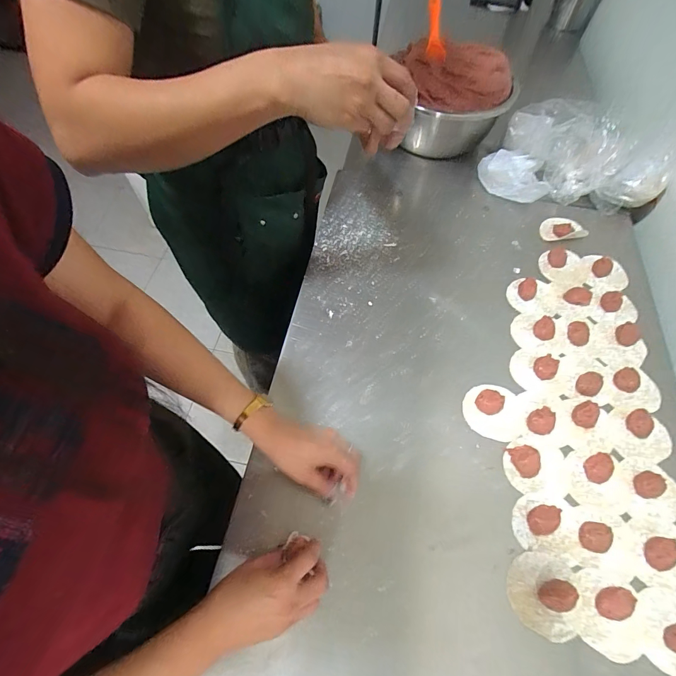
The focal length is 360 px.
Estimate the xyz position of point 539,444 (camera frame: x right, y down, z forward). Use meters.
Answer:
(0.279, 0.147, 0.505)

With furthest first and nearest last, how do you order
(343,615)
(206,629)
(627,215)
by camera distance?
(627,215) > (343,615) > (206,629)

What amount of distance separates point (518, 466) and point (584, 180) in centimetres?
55.9

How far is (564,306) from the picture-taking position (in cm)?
61.1

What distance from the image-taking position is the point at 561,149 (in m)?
0.69

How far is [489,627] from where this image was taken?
1.322 ft

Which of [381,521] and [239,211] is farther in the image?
[239,211]

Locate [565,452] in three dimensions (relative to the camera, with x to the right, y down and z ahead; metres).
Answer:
(0.314, 0.157, 0.501)

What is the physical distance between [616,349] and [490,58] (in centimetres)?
61.2

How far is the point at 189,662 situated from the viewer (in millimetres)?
308

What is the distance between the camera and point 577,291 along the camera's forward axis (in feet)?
2.04

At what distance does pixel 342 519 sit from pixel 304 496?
0.182 ft

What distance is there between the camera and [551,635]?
15.68 inches

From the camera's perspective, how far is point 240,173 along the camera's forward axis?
56.1 cm

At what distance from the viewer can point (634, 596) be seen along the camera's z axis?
414mm

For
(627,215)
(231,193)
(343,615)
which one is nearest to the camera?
(343,615)

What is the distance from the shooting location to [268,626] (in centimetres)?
33.9

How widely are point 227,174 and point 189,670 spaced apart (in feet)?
1.94

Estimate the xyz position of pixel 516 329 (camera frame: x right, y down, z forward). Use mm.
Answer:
(293, -14, 596)

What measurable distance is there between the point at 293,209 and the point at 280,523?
50.4 cm

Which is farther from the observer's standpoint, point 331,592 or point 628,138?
point 628,138

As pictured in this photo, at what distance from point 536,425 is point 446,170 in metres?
0.57

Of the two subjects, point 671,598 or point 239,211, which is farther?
point 239,211
